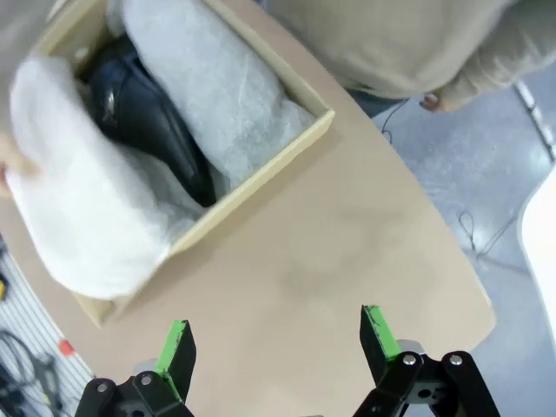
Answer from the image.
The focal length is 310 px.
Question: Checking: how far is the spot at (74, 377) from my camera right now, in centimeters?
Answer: About 60.2 cm

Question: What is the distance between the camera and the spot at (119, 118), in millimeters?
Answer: About 316 mm

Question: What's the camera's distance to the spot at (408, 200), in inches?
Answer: About 15.6 in

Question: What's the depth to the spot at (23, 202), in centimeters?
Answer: About 28.3 cm

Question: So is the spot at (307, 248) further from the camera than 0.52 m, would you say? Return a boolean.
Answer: False

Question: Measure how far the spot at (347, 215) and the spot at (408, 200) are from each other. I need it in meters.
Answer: About 0.086 m

